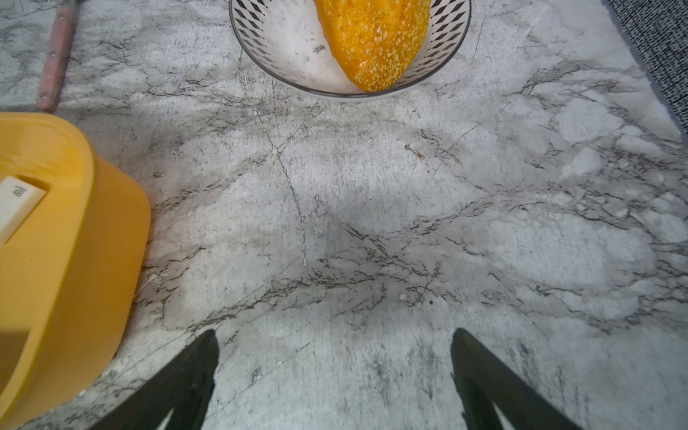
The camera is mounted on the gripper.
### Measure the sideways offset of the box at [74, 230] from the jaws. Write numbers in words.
five inches to the left

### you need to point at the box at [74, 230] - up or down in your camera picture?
up

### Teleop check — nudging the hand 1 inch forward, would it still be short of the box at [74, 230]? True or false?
true

